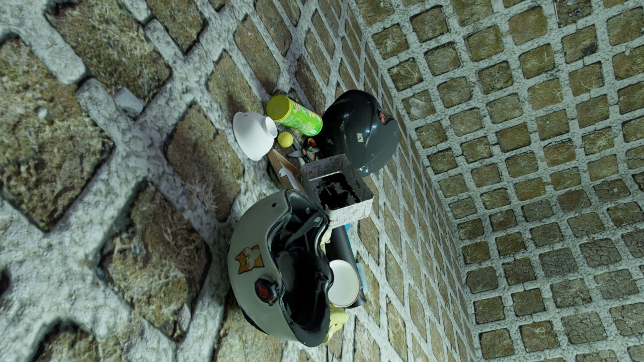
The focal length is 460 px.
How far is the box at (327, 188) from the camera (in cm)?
115.2
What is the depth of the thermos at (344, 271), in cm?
124.0
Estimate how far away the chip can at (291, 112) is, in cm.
127.1
